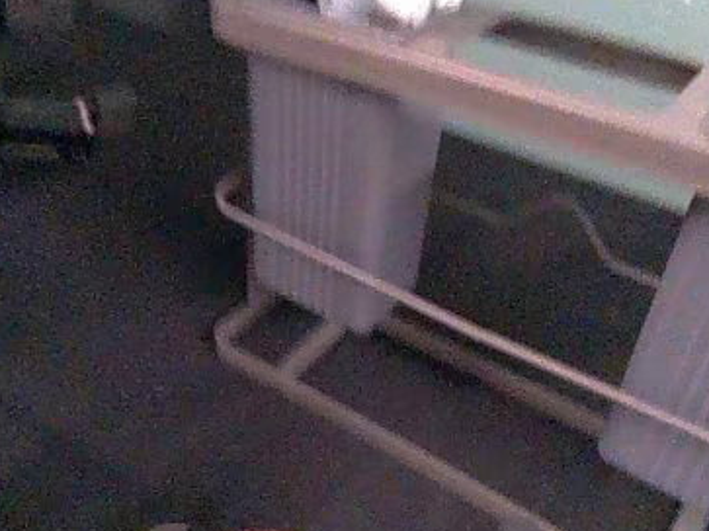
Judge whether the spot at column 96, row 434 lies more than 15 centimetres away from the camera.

Yes

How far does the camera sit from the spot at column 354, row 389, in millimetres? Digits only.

341

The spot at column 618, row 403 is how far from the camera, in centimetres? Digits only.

25.1

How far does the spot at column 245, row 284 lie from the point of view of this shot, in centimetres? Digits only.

39.0

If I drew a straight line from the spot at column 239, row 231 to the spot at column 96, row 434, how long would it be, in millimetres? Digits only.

155

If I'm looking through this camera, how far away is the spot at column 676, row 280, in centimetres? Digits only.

21.9

